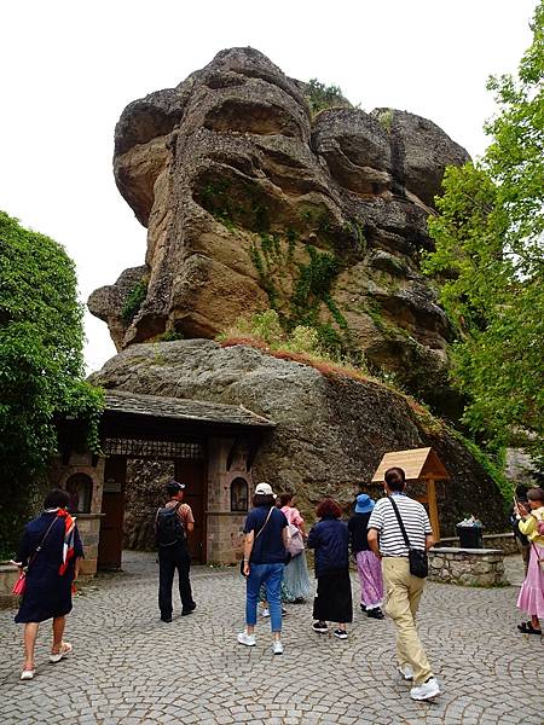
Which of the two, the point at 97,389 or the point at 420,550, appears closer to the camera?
the point at 420,550

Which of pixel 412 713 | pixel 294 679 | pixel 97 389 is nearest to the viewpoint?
pixel 412 713

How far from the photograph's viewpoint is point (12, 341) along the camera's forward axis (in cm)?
862

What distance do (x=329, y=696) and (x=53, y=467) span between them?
26.3 ft

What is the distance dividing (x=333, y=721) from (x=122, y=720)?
1.46 meters

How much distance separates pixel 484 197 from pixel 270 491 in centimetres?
1174

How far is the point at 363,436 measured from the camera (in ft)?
45.0

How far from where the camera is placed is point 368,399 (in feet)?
47.7

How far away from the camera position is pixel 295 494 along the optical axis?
12.2 meters

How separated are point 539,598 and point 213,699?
4.19 meters

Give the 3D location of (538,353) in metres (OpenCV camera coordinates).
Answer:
(5.94, -0.20, 11.31)

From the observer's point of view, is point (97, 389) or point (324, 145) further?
point (324, 145)

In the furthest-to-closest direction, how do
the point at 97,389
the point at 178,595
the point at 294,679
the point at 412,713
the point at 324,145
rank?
the point at 324,145 > the point at 97,389 > the point at 178,595 > the point at 294,679 > the point at 412,713

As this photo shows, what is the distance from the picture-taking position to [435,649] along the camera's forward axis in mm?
5312

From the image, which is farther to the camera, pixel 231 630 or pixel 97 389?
pixel 97 389

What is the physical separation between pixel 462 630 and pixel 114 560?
8058 millimetres

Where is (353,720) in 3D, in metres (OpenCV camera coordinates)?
(0.56, 2.48, 3.51)

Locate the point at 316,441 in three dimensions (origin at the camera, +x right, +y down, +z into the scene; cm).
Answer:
(112, 201, 1289)

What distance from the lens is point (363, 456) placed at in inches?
526

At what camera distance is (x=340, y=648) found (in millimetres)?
5359

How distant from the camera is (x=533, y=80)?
12305mm

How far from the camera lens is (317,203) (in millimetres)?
22062

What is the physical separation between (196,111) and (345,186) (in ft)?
26.5
